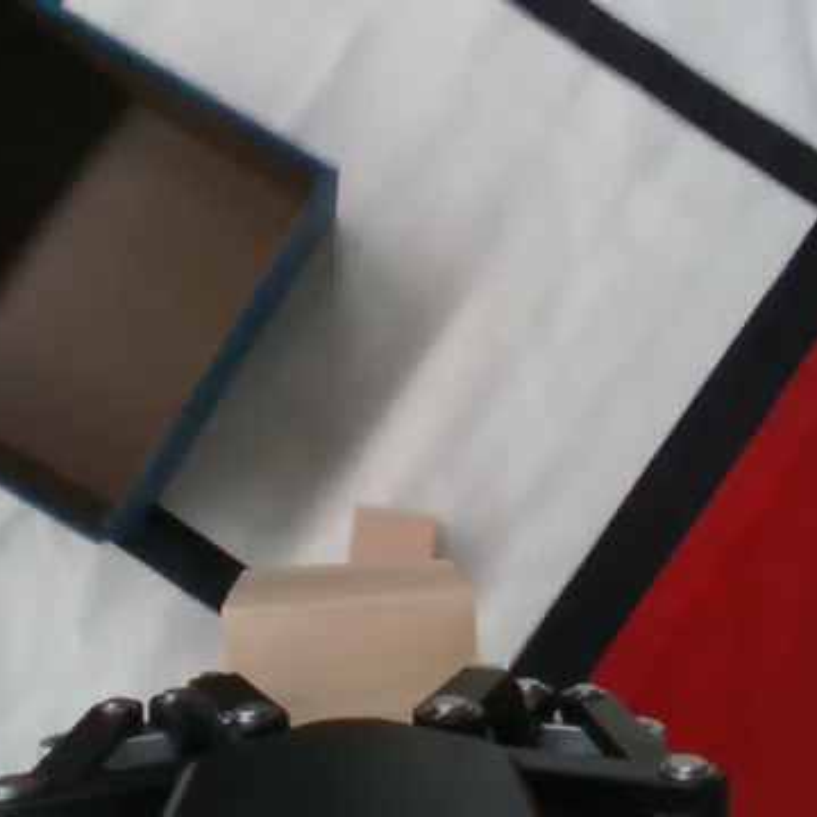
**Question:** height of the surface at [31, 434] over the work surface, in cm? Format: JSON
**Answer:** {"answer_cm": 0.0}

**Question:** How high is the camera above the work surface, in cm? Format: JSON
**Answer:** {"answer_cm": 39.8}

